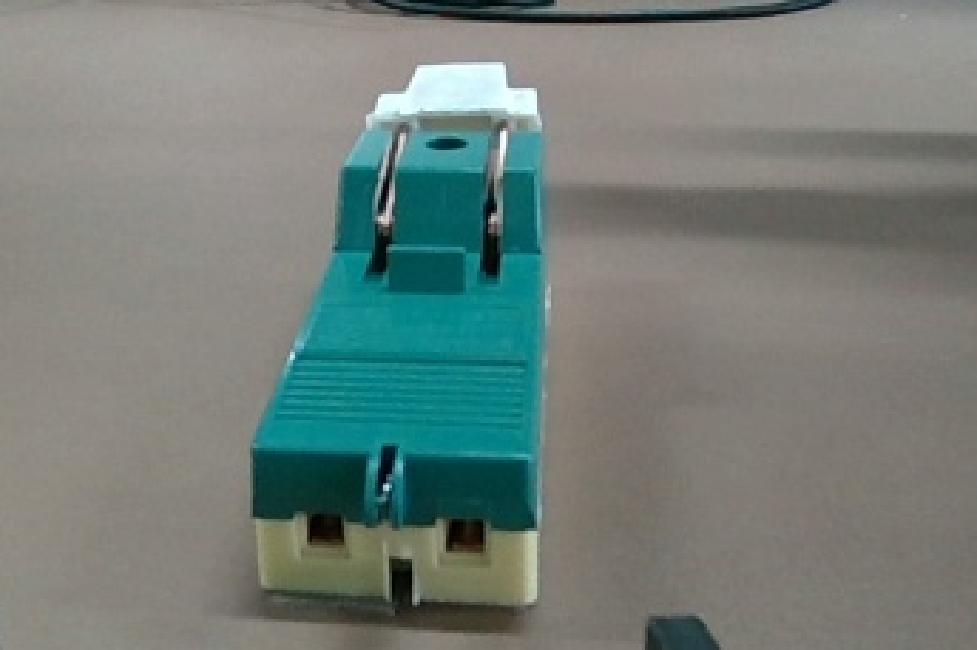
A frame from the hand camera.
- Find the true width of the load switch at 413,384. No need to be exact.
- 0.04 m
